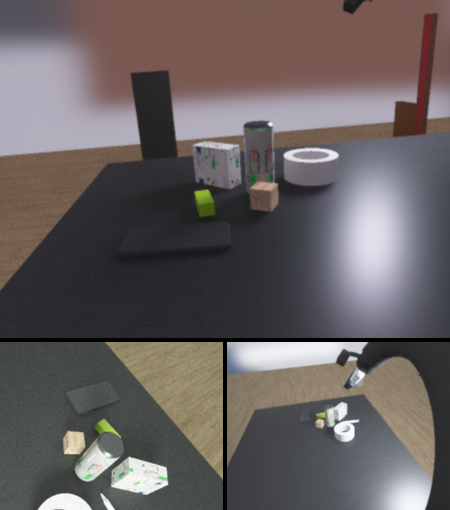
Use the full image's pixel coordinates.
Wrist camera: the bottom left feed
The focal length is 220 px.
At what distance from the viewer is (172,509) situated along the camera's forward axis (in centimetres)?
53.6

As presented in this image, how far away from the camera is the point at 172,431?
686 mm

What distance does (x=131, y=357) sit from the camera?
2212mm

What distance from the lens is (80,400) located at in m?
0.575

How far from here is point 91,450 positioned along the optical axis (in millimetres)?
399

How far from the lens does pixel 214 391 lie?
8.539 feet

